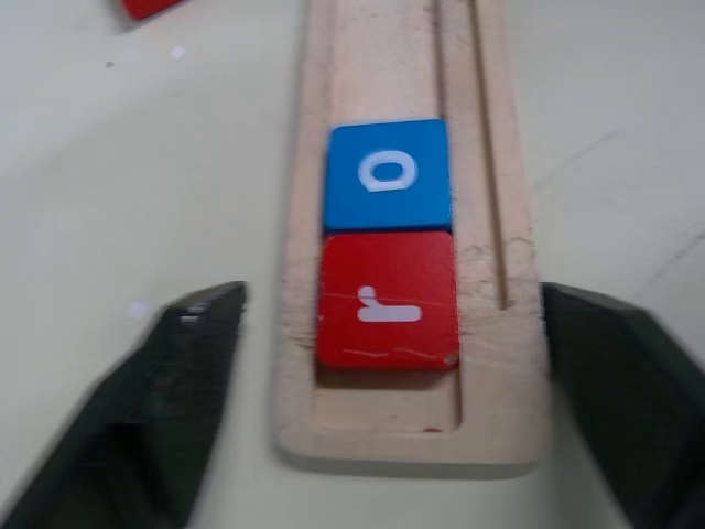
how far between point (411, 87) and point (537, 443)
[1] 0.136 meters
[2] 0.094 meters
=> [2] 0.094 meters
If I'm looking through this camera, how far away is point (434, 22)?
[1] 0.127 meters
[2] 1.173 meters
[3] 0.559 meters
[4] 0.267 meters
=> [1] 0.127 meters
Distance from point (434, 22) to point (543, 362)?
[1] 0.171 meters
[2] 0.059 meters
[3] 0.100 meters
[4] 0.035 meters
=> [3] 0.100 meters
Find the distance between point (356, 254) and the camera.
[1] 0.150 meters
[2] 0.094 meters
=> [2] 0.094 meters
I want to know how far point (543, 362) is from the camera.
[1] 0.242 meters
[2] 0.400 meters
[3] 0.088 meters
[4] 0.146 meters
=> [3] 0.088 meters
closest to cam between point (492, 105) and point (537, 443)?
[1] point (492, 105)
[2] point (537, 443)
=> [2] point (537, 443)
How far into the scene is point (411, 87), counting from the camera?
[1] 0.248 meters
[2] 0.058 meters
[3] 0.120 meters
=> [3] 0.120 meters
